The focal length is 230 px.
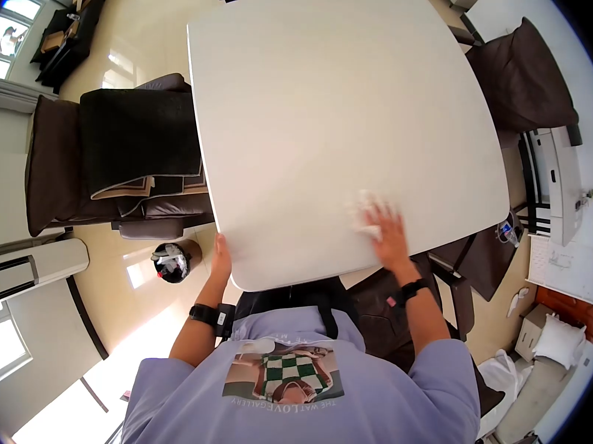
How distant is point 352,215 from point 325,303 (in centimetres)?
22.3

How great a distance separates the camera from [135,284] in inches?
143.79

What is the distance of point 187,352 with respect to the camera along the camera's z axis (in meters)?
0.336

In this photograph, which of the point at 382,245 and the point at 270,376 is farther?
the point at 382,245

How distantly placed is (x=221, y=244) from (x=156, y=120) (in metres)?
0.576

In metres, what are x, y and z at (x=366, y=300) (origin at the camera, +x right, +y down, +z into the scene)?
(0.308, 0.340, 0.912)

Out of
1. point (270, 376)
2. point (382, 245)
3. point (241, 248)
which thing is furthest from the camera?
point (241, 248)

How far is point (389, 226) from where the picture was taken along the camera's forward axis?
1.781 ft

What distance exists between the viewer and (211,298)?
422 mm

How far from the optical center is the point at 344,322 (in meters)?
0.458

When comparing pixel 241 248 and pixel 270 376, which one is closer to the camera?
pixel 270 376

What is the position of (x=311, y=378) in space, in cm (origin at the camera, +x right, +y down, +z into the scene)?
(2.1, 17.7, 21.3)

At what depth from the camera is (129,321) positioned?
5.844 feet

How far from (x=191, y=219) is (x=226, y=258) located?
471mm

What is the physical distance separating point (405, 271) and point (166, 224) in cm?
71.2

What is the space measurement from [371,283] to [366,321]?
0.166m

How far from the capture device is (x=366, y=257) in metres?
0.597

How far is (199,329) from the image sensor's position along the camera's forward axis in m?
0.365

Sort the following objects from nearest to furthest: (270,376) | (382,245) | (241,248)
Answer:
(270,376) < (382,245) < (241,248)

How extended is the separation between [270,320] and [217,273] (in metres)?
0.149

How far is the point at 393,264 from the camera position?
508 mm

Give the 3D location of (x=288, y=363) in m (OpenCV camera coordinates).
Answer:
(-0.007, 0.173, 0.238)
